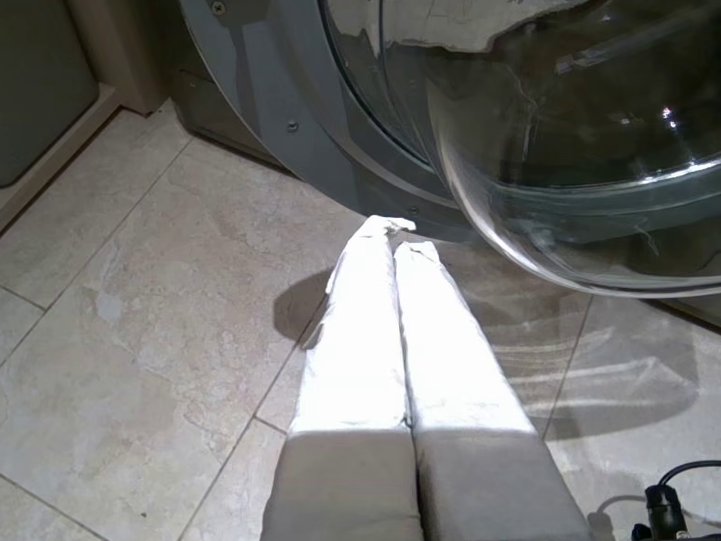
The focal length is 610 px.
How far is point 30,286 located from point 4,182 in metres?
0.18

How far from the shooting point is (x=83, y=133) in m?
1.01

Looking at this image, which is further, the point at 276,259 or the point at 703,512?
the point at 276,259

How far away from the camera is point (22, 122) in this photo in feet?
2.95

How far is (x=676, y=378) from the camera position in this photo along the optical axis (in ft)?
2.72

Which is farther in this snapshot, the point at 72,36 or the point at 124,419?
the point at 72,36

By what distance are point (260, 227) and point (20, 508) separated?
0.50m

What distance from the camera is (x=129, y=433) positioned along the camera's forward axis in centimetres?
77.7

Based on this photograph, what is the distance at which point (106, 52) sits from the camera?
95.7cm

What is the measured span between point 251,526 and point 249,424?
0.13 meters

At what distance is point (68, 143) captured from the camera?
0.99m

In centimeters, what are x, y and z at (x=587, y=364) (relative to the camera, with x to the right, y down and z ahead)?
(30.9, 12.8, 83.7)

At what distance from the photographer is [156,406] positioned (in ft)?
2.62

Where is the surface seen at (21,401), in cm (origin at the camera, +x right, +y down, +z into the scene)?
(-45.9, 17.7, 79.4)

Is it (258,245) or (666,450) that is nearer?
(666,450)

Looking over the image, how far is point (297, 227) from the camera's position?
0.95 m

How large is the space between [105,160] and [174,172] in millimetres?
127
